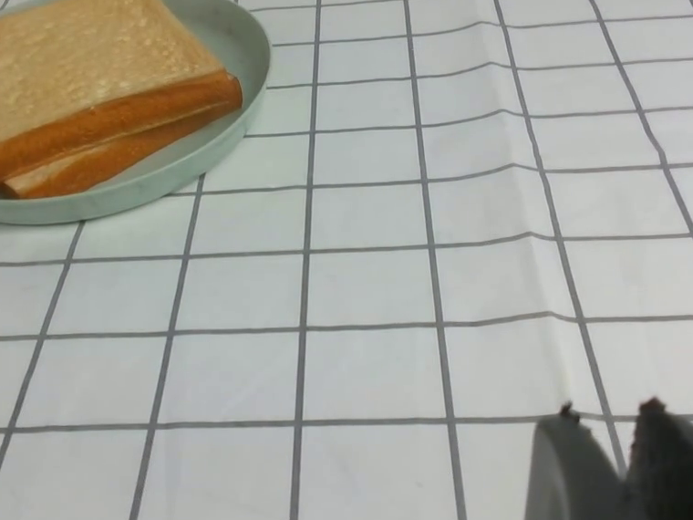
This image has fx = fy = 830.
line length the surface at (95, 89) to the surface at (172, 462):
16.2 cm
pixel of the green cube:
can't see any green cube
